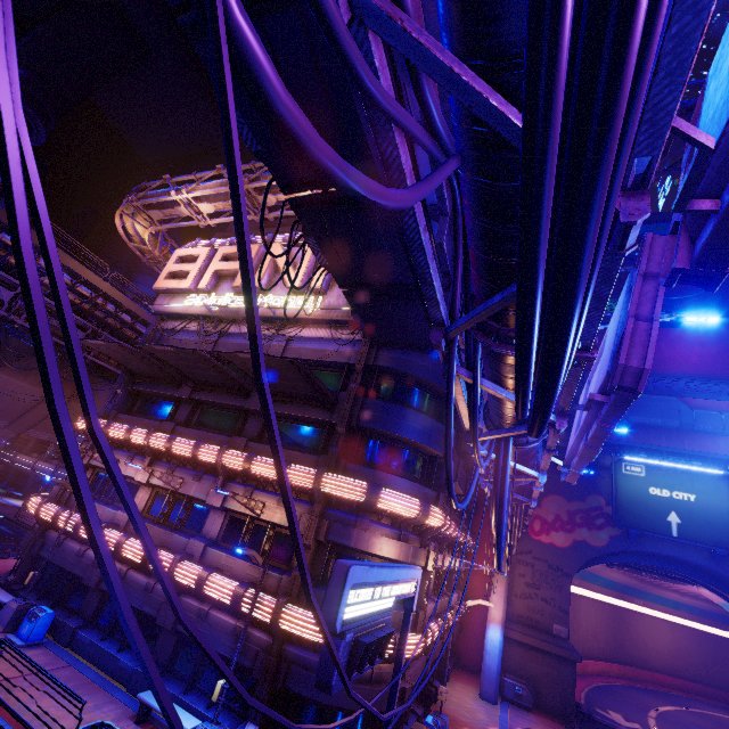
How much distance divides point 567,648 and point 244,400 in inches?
1129

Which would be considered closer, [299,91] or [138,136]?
[299,91]

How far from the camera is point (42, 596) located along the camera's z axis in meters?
17.9

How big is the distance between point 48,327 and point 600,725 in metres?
40.3

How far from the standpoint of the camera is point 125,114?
236 feet

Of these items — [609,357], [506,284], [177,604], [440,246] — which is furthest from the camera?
[609,357]

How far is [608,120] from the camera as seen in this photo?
0.97 metres

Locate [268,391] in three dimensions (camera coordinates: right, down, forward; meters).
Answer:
(-0.29, 0.08, 1.12)

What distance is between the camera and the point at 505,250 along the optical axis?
404 centimetres

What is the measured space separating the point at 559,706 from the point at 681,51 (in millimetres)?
35723

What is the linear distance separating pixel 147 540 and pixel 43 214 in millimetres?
1067

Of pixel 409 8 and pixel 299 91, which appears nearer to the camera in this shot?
pixel 409 8

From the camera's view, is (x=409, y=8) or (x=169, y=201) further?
(x=169, y=201)

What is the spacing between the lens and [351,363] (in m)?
17.6

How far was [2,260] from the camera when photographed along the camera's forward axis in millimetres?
23609

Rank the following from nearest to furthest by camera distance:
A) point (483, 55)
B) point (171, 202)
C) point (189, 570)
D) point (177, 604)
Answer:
point (177, 604) < point (483, 55) < point (189, 570) < point (171, 202)

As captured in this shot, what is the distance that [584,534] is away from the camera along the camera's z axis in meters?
29.1

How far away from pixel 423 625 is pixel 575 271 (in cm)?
1734

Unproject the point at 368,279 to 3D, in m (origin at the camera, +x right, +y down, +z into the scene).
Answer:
(0.14, -3.04, 13.08)

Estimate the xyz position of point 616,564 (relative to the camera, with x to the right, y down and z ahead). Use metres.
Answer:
(22.78, 18.05, 32.91)

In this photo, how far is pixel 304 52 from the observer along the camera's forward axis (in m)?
7.15

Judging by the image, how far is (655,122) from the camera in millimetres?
2506

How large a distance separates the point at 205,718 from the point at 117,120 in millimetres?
97603
